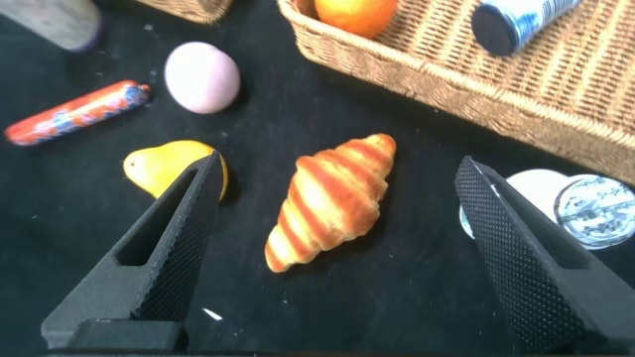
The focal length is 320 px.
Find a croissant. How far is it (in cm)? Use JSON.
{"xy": [329, 212], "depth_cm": 25.7}
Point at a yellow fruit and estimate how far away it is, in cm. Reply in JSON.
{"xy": [155, 165], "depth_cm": 25.8}
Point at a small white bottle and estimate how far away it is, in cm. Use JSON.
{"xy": [64, 20], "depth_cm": 33.7}
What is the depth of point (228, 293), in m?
0.312
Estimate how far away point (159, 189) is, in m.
0.266
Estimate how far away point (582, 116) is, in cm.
26.5
